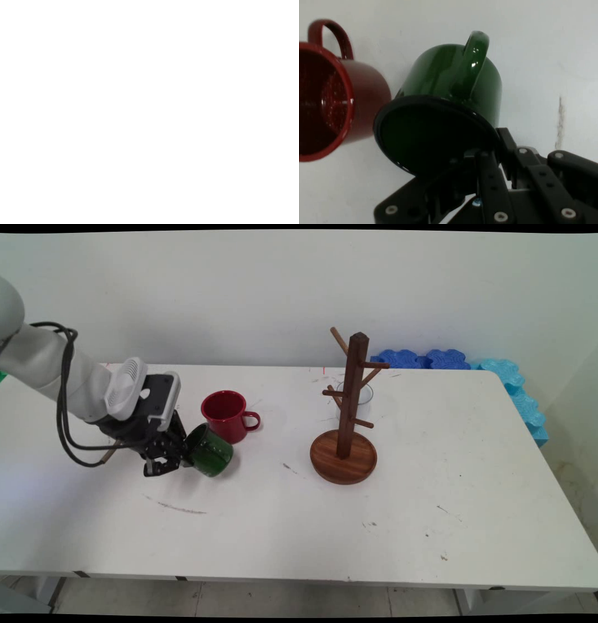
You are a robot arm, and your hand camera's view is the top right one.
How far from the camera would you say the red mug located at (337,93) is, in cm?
Seen from the camera, the red mug located at (337,93) lies at a depth of 31.1 cm.
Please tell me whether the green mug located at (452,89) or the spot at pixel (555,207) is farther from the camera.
When the green mug located at (452,89) and the spot at pixel (555,207) are compared by camera distance, the farther is the green mug located at (452,89).
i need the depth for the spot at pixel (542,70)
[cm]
The distance from the camera to the spot at pixel (542,70) is 26.9 cm.
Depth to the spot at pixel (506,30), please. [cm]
The distance between the lens and the spot at pixel (506,30) is 27.8 cm.
